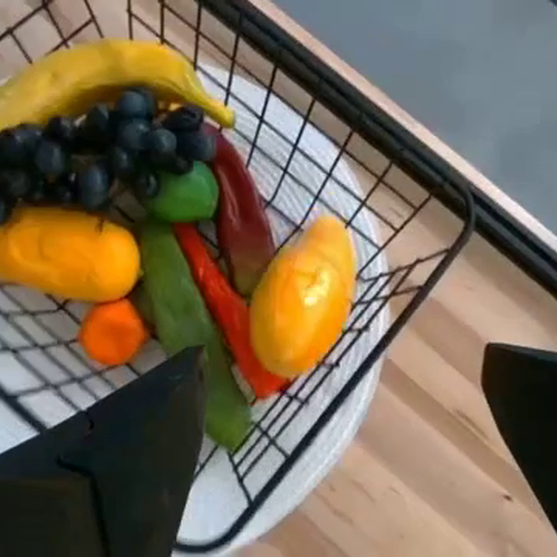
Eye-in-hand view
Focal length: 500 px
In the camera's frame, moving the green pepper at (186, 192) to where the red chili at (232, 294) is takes 3 centimetres right, 6 centimetres down and 2 centimetres forward.
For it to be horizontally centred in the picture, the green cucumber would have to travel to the right.
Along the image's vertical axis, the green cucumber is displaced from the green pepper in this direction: down.
